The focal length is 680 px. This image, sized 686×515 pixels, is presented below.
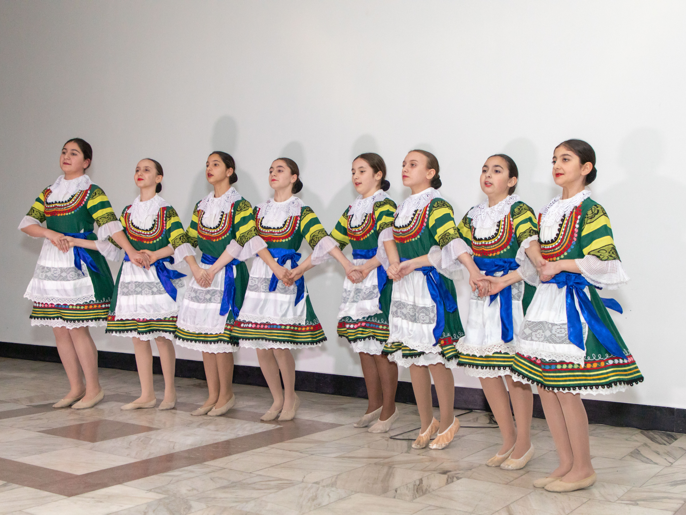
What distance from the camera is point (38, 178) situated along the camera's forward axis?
20.6 feet

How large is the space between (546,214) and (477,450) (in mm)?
1233

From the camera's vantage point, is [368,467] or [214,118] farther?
[214,118]

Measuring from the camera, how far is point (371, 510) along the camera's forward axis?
7.97ft

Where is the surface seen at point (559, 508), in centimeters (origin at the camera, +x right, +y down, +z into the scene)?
(79, 91, 247)

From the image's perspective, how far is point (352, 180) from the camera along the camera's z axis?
433 centimetres

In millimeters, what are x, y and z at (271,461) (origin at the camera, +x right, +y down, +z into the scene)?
(-322, 920, 3081)

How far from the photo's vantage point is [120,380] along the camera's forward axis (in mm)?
5302

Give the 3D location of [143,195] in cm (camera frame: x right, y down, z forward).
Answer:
(-123, -38, 421)

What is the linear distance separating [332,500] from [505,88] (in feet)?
8.89

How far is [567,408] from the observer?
2.66m

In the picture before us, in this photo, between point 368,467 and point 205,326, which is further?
point 205,326

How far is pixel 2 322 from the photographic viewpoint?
6454 millimetres

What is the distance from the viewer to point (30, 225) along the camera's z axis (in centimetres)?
423

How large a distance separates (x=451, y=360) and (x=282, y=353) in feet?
3.50

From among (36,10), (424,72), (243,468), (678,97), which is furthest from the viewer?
(36,10)

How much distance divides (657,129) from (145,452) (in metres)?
3.13

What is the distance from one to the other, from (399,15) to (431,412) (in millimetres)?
2623

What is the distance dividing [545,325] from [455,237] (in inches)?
26.9

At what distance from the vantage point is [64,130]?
6.14m

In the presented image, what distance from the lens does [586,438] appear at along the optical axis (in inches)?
105

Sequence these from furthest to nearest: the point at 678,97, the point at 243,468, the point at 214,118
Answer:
the point at 214,118
the point at 678,97
the point at 243,468
